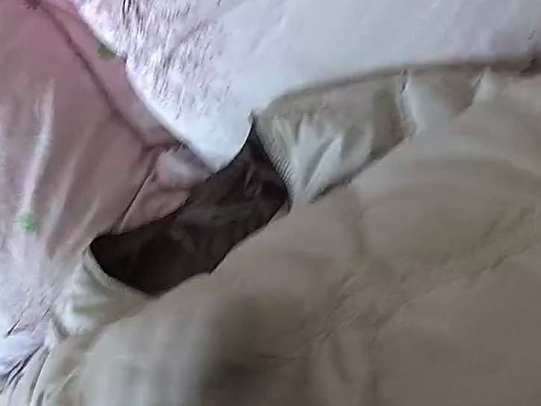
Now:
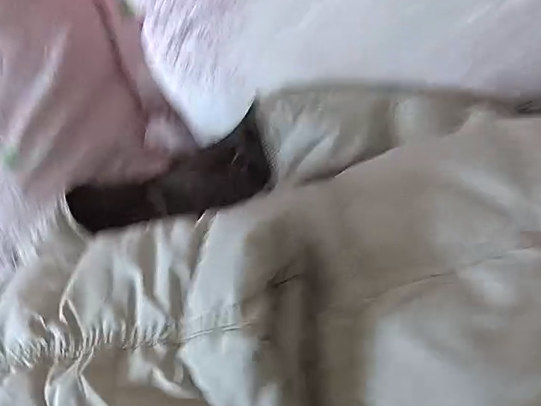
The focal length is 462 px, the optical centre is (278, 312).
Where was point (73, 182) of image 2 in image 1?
[95, 233]
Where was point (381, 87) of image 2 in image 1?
[379, 74]
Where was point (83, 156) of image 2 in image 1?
[99, 205]
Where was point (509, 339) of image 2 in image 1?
out of view
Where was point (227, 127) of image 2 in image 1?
[234, 148]
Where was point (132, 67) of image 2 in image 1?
[127, 106]
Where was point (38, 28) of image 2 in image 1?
[24, 90]
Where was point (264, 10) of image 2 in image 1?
[238, 23]
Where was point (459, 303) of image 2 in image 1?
[497, 301]
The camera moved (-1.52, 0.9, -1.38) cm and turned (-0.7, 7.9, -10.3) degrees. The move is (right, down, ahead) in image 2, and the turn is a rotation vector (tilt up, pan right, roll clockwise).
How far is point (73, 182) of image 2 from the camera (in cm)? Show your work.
Same point in image 1: (95, 233)
Lens distortion: too large to triangulate
Depth ~ 36.7 cm
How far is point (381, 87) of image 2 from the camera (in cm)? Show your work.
Same point in image 1: (379, 74)
Lens distortion: too large to triangulate
Depth ~ 25.3 cm
